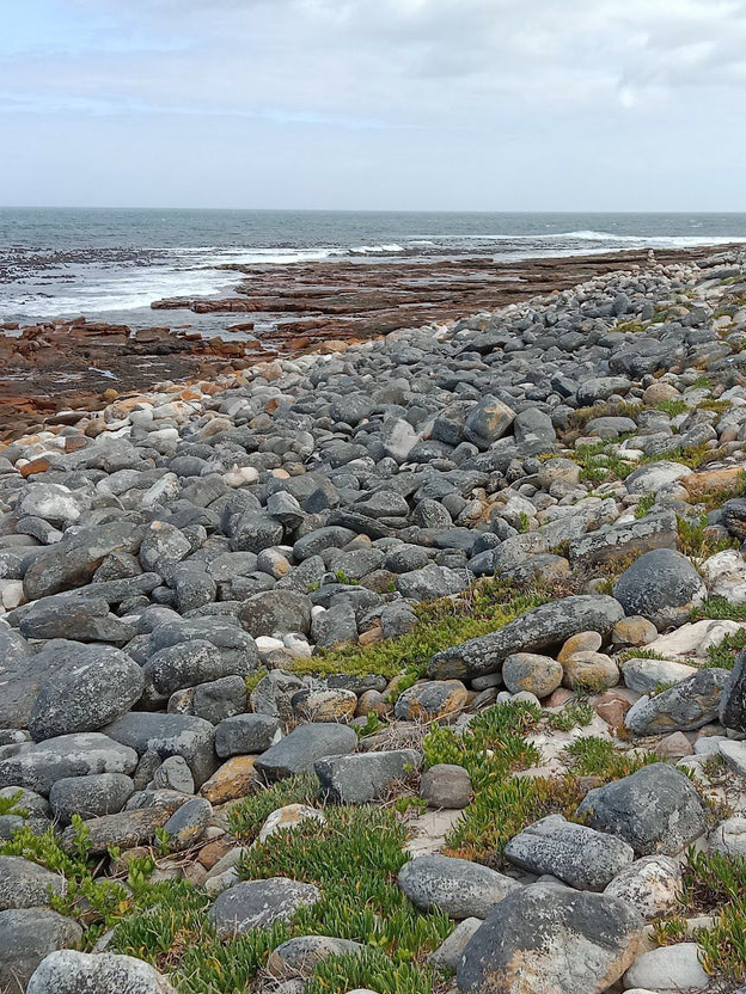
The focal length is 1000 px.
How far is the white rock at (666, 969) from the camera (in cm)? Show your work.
Edges: (624, 983), (707, 973)
Real size ≈ 35.6 cm
Size in the image = √((707 - 624)² + (983 - 973)²) = 84 px
Depth = focal length × real size / size in the image = 1000 × 35.6 / 84 = 423.8 cm
